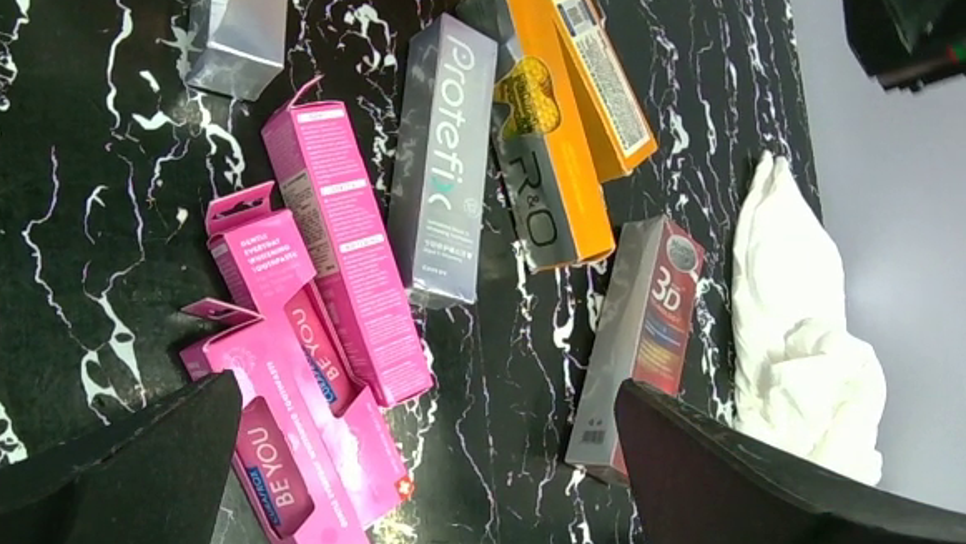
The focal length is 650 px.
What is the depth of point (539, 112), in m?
0.41
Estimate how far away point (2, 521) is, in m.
0.07
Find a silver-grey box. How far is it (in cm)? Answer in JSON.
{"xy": [443, 145], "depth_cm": 37.1}
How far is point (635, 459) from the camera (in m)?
0.14
